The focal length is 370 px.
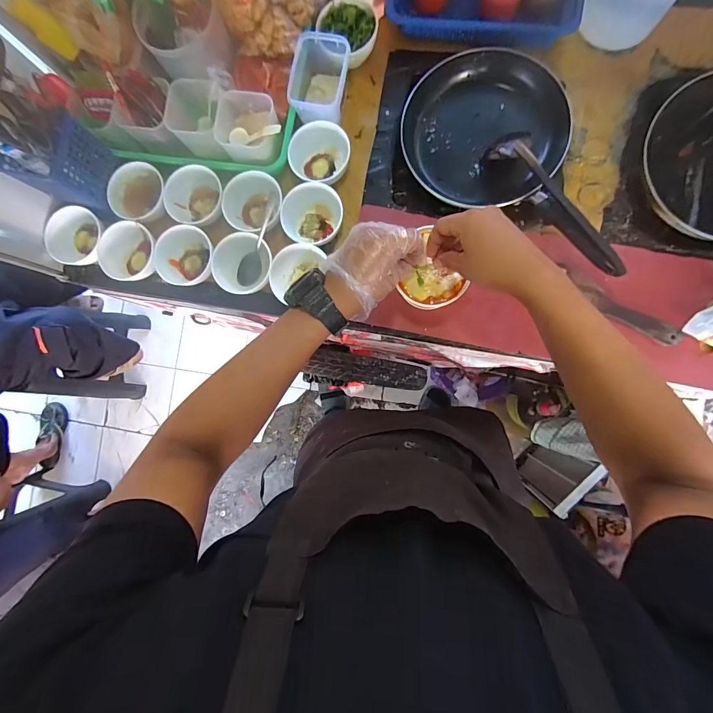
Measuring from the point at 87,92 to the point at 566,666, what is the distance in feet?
2.833

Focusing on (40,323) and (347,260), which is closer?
(347,260)

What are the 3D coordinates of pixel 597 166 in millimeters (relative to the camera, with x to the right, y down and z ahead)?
(358, -282, 549)

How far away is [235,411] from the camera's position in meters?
0.416

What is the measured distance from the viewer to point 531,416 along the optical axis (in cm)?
113.2

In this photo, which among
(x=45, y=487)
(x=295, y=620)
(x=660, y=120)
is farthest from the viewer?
(x=45, y=487)

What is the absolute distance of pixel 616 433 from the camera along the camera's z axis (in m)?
0.354

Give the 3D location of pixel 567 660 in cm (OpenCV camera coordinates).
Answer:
(10.6, 15.2, 18.5)

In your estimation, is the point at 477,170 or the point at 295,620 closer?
the point at 295,620

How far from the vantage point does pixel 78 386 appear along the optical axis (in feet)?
4.143

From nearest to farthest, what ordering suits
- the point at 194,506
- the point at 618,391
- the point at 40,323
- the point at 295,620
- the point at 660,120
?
the point at 295,620 → the point at 618,391 → the point at 194,506 → the point at 660,120 → the point at 40,323

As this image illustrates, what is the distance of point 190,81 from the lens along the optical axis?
0.573 meters

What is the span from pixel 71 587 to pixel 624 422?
453mm

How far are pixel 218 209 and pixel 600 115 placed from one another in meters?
0.591

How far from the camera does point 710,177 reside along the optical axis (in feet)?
1.735

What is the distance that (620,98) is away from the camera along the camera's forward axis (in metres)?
0.546

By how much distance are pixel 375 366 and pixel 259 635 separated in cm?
80.0

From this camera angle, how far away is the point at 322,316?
40.1 centimetres

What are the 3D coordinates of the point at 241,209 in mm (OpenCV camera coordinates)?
(-183, -234, 590)

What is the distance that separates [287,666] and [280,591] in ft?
0.127

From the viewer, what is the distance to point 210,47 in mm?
560

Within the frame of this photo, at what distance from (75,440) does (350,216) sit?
1.593m

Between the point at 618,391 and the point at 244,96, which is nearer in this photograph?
the point at 618,391
